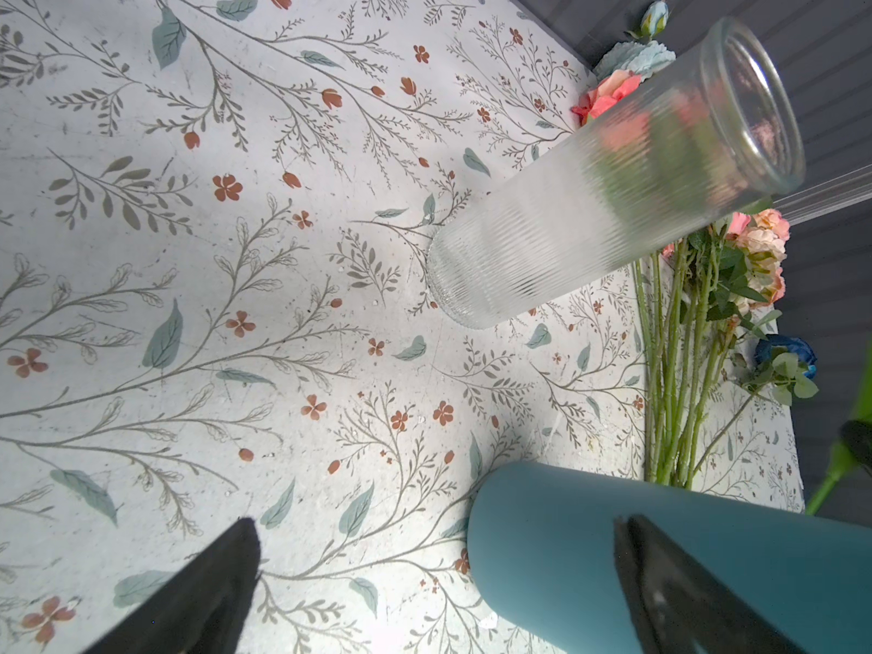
Prompt: Looking at this photo directly, which side of the picture is the bloom at x=240, y=325 on, left or right?
Response: left

Prompt: If you push the bloom at x=240, y=325 sideways from its left side, as seen from the camera, does it move away from the gripper or toward the gripper?
Response: toward the gripper

